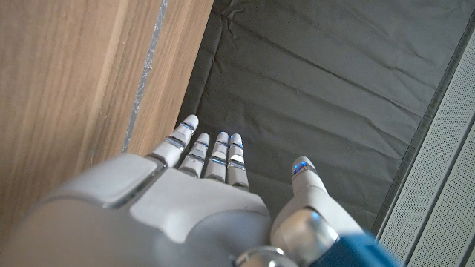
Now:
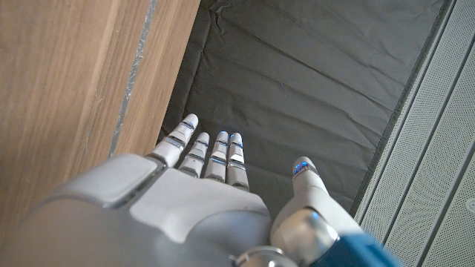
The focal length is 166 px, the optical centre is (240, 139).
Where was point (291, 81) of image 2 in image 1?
[307, 86]
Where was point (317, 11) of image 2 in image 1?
[336, 11]
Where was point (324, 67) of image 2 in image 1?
[344, 70]
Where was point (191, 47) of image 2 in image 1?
[203, 53]
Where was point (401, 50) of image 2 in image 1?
[431, 50]
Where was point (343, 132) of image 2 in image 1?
[364, 140]
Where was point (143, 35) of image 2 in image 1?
[152, 45]
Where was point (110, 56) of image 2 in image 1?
[116, 70]
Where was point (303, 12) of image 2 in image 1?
[321, 13]
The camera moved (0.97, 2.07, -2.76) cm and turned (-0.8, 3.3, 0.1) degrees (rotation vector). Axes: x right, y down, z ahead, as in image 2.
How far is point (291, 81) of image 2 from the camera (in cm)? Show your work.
Match in image 1: (307, 86)
Lens distortion: small
Corrected for the turn = (307, 86) rotated by (0.8, -3.3, -0.1) degrees = (296, 84)
Parallax in x = 296 − 291 = 5 px, too small to triangulate
Estimated depth ≈ 57.7 cm
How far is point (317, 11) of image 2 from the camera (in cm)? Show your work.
Match in image 1: (336, 11)
Lens distortion: small, but non-square pixels can throw off triangulation
Estimated depth ≈ 55.9 cm
